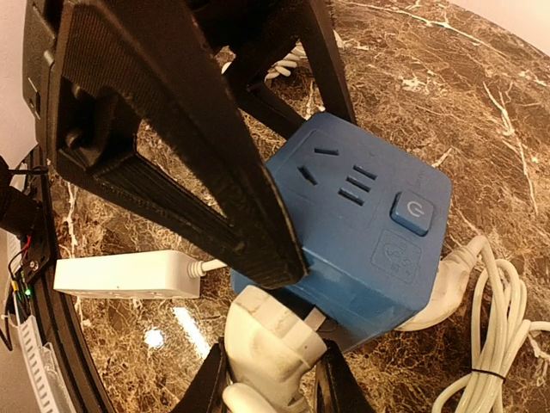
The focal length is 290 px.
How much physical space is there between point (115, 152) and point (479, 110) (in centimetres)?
33.6

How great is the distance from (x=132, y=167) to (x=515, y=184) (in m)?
0.30

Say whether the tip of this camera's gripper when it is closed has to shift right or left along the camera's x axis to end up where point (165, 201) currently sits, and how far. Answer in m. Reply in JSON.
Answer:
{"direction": "left", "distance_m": 0.028}

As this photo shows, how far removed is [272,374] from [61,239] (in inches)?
14.64

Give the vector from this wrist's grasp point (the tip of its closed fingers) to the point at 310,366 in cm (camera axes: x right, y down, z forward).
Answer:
(1.3, -0.4, -1.5)

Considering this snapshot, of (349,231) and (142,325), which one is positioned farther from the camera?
(142,325)

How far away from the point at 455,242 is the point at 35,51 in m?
0.27

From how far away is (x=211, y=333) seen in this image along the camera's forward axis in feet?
0.75

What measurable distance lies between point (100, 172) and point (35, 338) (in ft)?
1.18

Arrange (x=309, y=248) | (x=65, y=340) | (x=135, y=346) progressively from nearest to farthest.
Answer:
1. (x=309, y=248)
2. (x=135, y=346)
3. (x=65, y=340)

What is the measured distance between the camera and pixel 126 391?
21.9 cm

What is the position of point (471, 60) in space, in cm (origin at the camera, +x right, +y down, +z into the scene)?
(26.0, -18.6, 28.0)

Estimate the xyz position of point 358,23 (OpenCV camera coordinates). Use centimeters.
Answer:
(13.3, -26.6, 35.7)

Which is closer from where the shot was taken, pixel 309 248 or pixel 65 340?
pixel 309 248

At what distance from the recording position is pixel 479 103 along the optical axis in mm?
252

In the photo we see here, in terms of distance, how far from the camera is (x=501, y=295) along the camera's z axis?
0.15m

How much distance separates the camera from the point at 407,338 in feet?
0.61

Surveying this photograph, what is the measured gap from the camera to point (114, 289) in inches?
8.42

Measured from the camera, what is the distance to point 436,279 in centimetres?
9.7

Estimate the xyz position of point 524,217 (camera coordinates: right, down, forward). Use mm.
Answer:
(230, 9, 193)

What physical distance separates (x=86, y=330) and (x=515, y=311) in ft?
1.27

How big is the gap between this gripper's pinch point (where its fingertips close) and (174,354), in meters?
0.17

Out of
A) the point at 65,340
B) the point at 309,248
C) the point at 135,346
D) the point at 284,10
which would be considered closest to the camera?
the point at 309,248

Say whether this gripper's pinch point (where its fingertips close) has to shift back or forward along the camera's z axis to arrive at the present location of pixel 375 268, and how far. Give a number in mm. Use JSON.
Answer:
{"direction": "back", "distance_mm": 24}

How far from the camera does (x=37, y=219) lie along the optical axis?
340mm

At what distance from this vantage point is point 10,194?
30.0cm

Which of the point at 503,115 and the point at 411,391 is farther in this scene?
the point at 503,115
